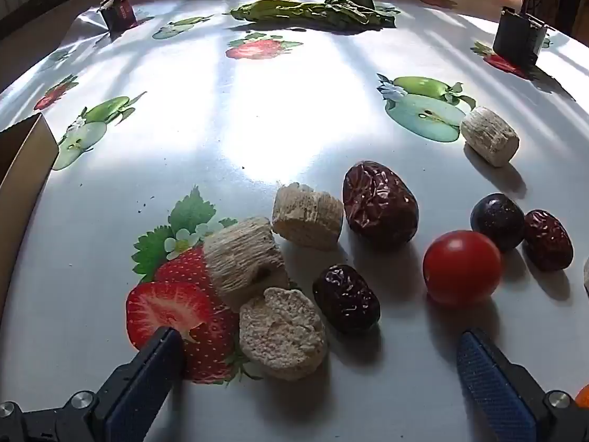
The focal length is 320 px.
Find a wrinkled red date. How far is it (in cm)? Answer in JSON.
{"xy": [382, 211], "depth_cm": 12.0}
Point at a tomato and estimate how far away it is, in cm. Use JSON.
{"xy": [461, 263], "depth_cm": 10.5}
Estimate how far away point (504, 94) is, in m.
0.228
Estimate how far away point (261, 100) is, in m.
0.206
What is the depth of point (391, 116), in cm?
19.4
